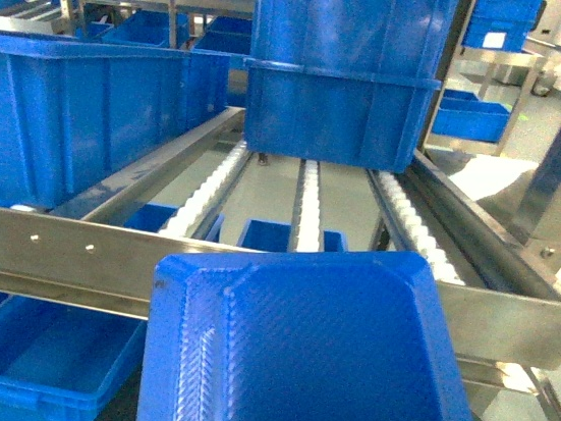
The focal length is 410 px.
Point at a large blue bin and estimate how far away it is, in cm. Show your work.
Location: (342, 86)
Opposite edges: (249, 69), (438, 86)
Size in the image = √((438 - 249)² + (86 - 69)²) = 190 px
True size ≈ 32.5 cm
Distance = focal length × true size / size in the image = 410 × 32.5 / 190 = 70.1 cm
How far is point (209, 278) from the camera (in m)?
0.07
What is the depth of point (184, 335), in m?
0.07
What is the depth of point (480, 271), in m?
0.50
